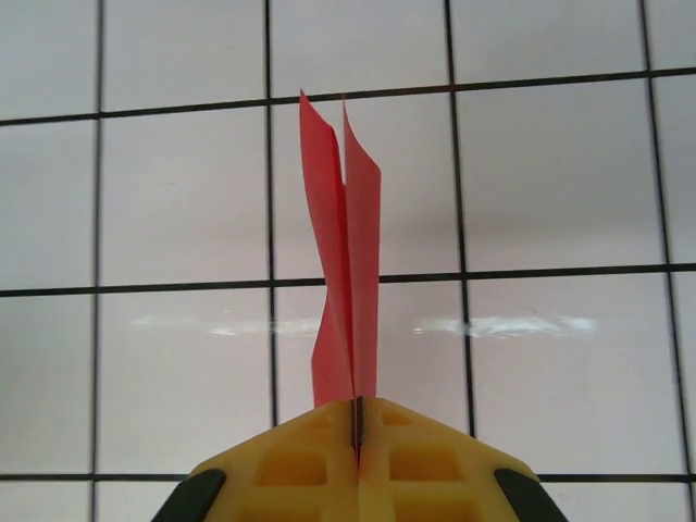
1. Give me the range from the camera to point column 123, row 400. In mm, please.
230 mm
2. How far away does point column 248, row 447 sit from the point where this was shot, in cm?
7.1 cm
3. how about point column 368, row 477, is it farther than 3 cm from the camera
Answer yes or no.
yes
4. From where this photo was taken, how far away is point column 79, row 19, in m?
0.250 m
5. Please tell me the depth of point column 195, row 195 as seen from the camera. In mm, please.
235 mm
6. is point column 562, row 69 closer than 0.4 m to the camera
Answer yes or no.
yes
